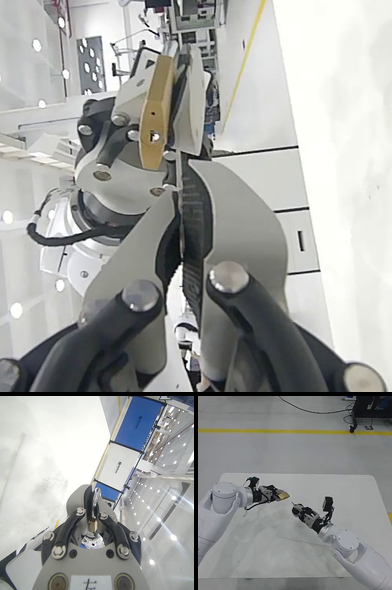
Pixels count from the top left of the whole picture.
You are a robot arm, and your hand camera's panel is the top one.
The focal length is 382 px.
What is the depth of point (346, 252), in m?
0.466
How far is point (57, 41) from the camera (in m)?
5.452
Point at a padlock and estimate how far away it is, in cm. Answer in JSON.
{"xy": [155, 121], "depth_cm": 17.5}
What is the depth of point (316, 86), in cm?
47.2
